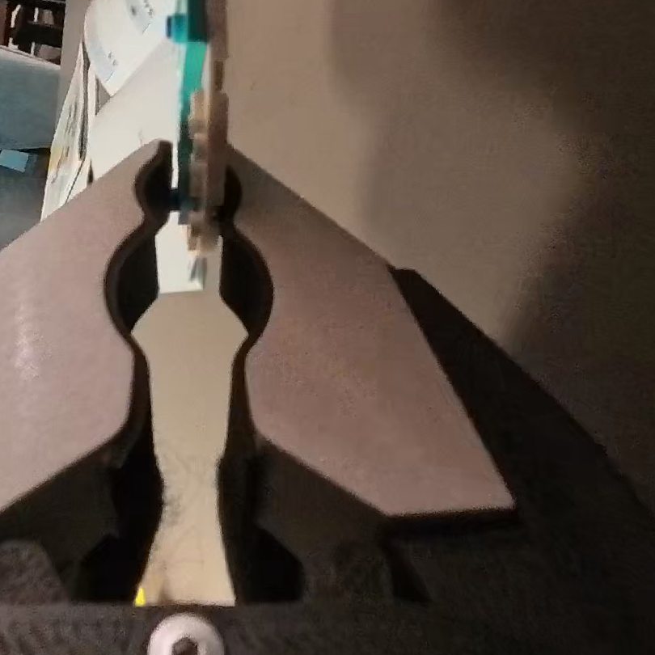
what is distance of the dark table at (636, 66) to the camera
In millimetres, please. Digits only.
107
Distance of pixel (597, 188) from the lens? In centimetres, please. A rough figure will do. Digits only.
11
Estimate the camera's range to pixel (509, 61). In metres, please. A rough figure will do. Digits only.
0.13
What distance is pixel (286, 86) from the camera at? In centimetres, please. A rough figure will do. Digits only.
20
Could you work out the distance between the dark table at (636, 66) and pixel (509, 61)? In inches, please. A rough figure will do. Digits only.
1
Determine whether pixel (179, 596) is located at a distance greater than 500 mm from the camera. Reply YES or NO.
NO
